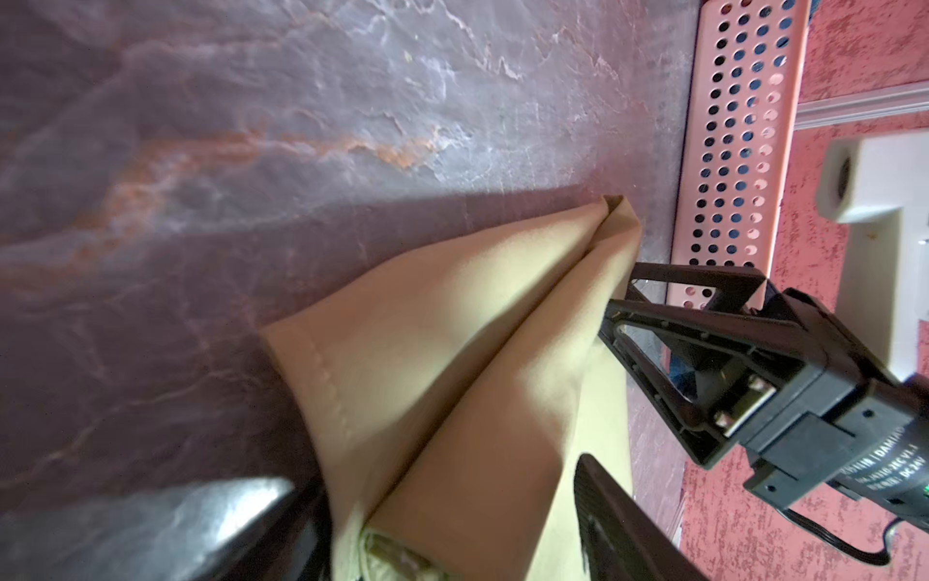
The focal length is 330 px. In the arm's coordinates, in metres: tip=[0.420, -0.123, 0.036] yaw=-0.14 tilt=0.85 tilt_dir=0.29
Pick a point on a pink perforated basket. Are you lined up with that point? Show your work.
Pink perforated basket: at (753, 33)
Going straight down, the gripper lands at: (400, 437)
Gap right in the picture ≈ 0.376 m
Gap up in the picture ≈ 0.243 m
Picture right, in the arm's axes = (cos(yaw), sin(yaw)) = (cos(-0.14), sin(-0.14)) = (0.990, -0.140)
Picture up, in the arm's axes = (-sin(yaw), cos(yaw)) = (0.140, 0.990)
Move = gap right · picture right + gap up · picture up = 0.376 · (0.990, -0.140) + 0.243 · (0.140, 0.990) = (0.406, 0.188) m
Target = tip + move = (0.420, -0.123) + (0.406, 0.188) = (0.826, 0.065) m
Distance to move = √(0.406² + 0.188²) = 0.447 m
Lined up (within 0.02 m)? 0.447 ≥ 0.02, so no
